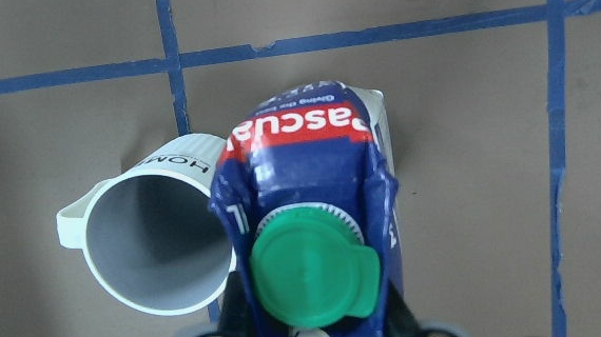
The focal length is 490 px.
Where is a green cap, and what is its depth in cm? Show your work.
Pixel: (315, 275)
Edge pixels: (253, 280), (375, 251)
Size in the image = √((375 - 253)² + (280 - 251)²) = 125 px
Physical size ≈ 3.3 cm
Depth = focal length · physical size / size in the image = 490 · 3.3 / 125 = 12.9 cm
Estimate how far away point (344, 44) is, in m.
0.32
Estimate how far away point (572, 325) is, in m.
0.34
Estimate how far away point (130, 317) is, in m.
0.38
